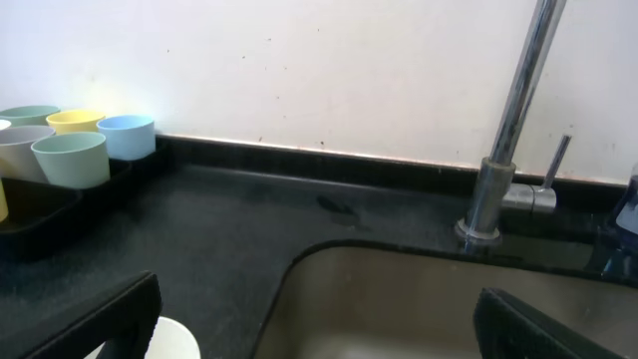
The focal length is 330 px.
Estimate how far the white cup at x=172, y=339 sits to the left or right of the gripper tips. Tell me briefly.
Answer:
Approximately 0.116m left.
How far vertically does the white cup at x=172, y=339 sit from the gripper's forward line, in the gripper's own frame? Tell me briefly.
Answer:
The white cup at x=172, y=339 is 0.155m down.
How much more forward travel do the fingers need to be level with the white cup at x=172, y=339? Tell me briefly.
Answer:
About 0.090m along the axis.
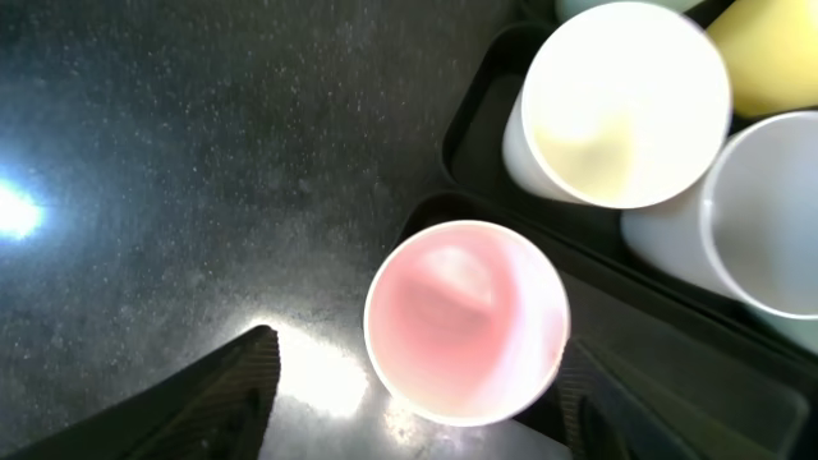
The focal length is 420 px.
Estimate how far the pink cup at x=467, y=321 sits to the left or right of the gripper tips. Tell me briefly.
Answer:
Approximately 0.024m right.
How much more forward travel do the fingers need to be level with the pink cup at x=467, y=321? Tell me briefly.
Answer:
About 0.074m along the axis.
